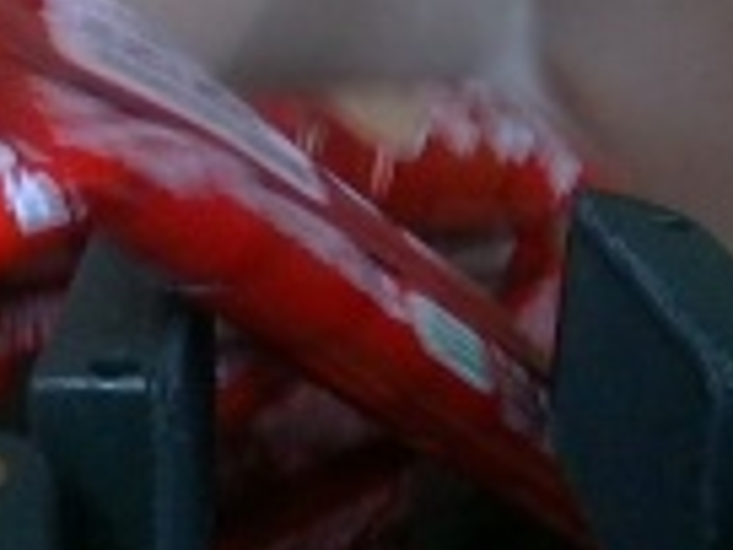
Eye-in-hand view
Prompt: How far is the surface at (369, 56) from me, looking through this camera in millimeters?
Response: 140

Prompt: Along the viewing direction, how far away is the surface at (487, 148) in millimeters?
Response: 143

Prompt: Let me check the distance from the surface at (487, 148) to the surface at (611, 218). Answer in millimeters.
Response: 51

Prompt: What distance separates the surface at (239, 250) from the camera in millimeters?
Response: 77

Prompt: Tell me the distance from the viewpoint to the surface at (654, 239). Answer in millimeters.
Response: 90

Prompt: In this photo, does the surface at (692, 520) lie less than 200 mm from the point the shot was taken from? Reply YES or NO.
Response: YES.

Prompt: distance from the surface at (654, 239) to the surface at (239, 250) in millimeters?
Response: 33

